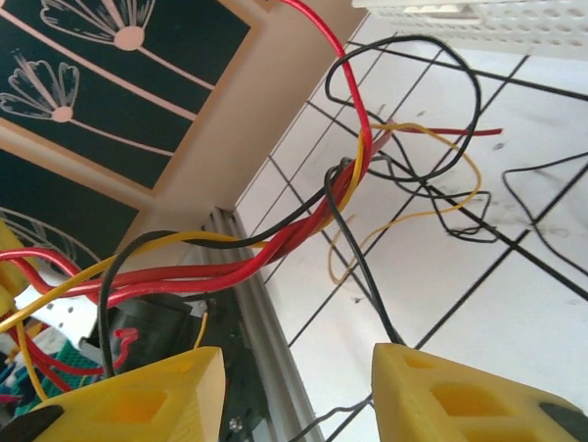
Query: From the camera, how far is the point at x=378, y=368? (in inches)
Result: The distance between the lens and the point at x=378, y=368 is 3.4 in.
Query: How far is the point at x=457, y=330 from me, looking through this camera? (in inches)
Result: The distance from the camera to the point at x=457, y=330 is 9.8 in.
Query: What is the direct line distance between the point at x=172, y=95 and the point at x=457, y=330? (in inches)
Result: A string stretched from the point at x=172, y=95 to the point at x=457, y=330 would measure 20.6 in.
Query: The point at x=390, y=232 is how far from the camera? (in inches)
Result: In camera coordinates, the point at x=390, y=232 has a depth of 13.1 in.
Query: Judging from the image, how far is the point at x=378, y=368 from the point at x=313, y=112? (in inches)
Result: The actual distance between the point at x=378, y=368 and the point at x=313, y=112 is close to 19.6 in.
